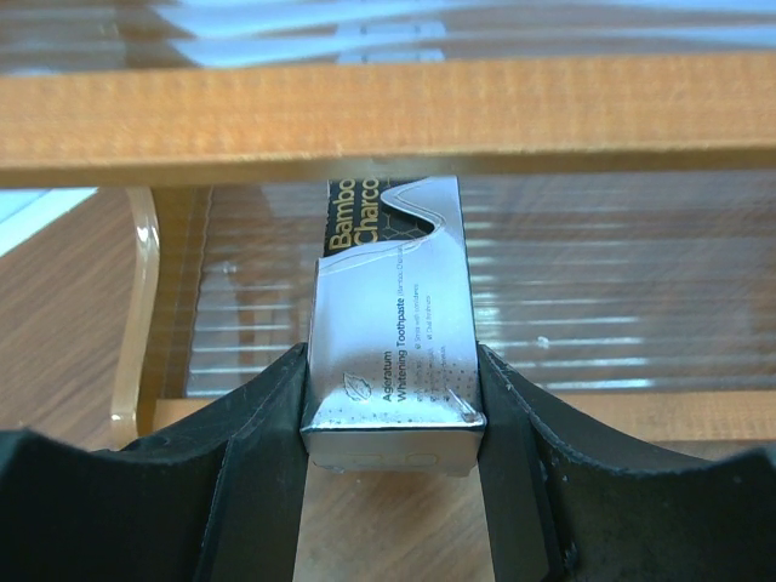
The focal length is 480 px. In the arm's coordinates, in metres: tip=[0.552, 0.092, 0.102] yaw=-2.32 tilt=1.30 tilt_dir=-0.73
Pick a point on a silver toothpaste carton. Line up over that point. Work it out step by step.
Silver toothpaste carton: pixel (392, 400)
Spot straight below the gripper: (393, 355)
Error right in the picture ≈ 0.001 m
Error up in the picture ≈ -0.019 m
Picture right, in the arm's axes = (cos(yaw), sin(yaw)) = (cos(-2.32), sin(-2.32)) = (-0.681, -0.732)
Picture up, in the arm's axes = (-sin(yaw), cos(yaw)) = (0.732, -0.681)
Move = error right × picture right + error up × picture up = 0.001 × (-0.681, -0.732) + (-0.019) × (0.732, -0.681) = (-0.015, 0.012) m
Goal = tip + move = (0.552, 0.092) + (-0.015, 0.012) = (0.537, 0.104) m
Distance to move = √((-0.015)² + 0.012²) = 0.019 m
Lined up to begin with (within 0.02 m)? 0.019 < 0.02, so yes
